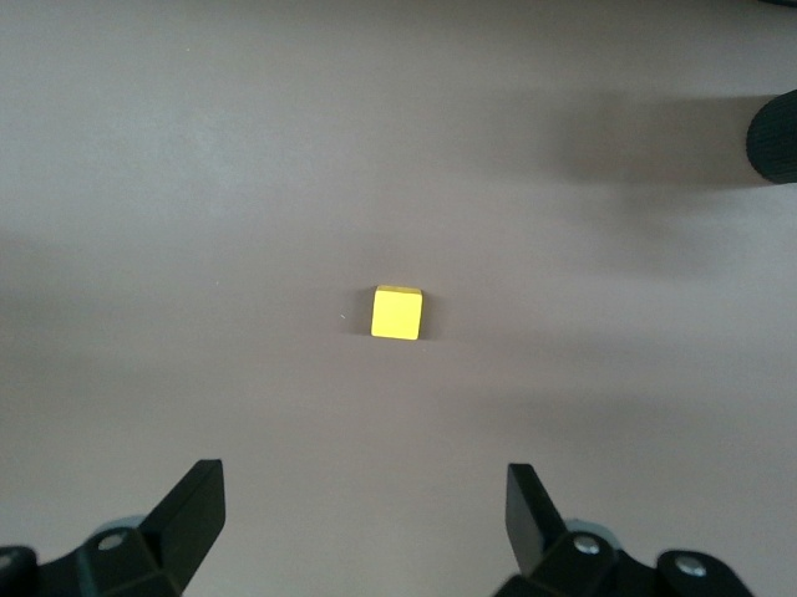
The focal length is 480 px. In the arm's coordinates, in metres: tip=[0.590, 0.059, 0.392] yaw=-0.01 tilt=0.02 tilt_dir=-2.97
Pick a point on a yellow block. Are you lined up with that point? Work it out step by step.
Yellow block: pixel (396, 314)
Going straight down, the gripper lands at: (395, 318)
Error right in the image: about 0.001 m
Error up in the image: about 0.005 m
Image right, in the arm's axes = (cos(yaw), sin(yaw)) = (cos(-0.01), sin(-0.01)) = (1.000, -0.010)
Image up, in the arm's axes = (-sin(yaw), cos(yaw)) = (0.010, 1.000)
Move = error right * image right + error up * image up = 0.001 * (1.000, -0.010) + 0.005 * (0.010, 1.000) = (0.001, 0.005) m
Goal = tip + move = (0.590, 0.059) + (0.001, 0.005) = (0.591, 0.064) m
Distance to move = sqrt(0.001^2 + 0.005^2) = 0.005 m
Lined up (within 0.02 m)? 0.005 < 0.02, so yes
